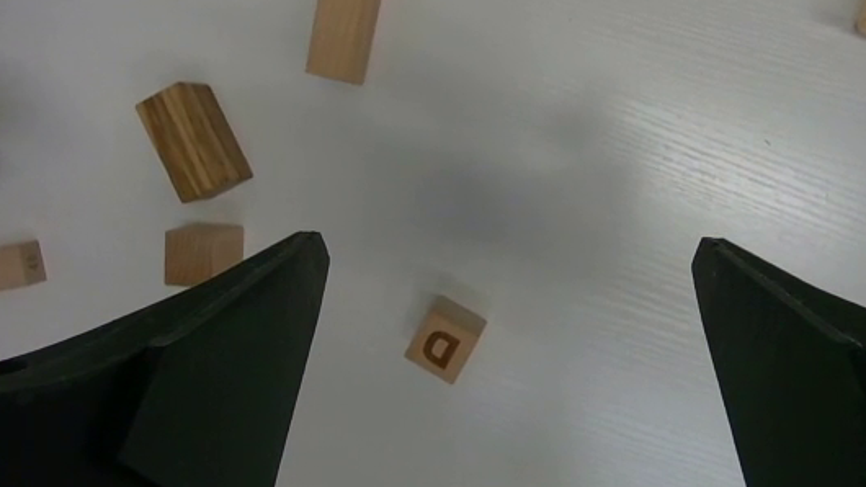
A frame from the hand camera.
Asked which side of the grain-faced block near (187, 126) the small light-tan wooden cube near (445, 340) is on, which answer would be a lie, left or right?
Answer:
Left
Printed on a clear overhead transparency and flipped over, which side of the small light-tan wooden cube near (445, 340) would the grain-faced block near (187, 126) show up on, left or right?
Answer:
Right
